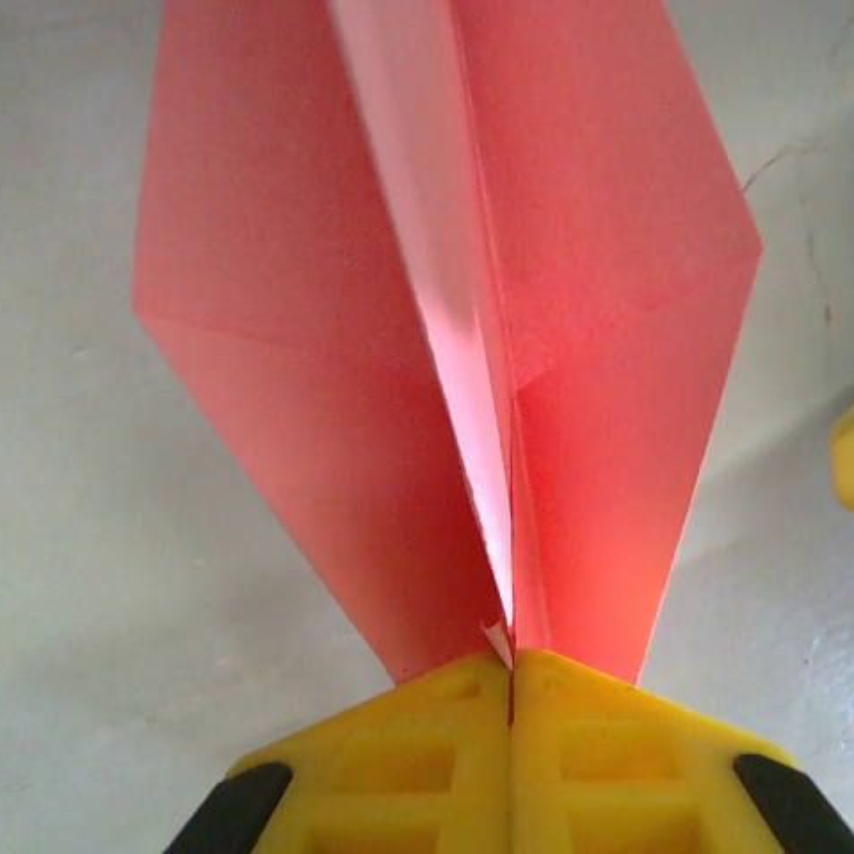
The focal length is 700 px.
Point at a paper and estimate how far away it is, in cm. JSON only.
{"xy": [447, 241], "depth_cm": 12.2}
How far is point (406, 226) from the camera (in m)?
0.12
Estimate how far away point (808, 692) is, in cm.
17.0
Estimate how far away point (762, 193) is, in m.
0.14
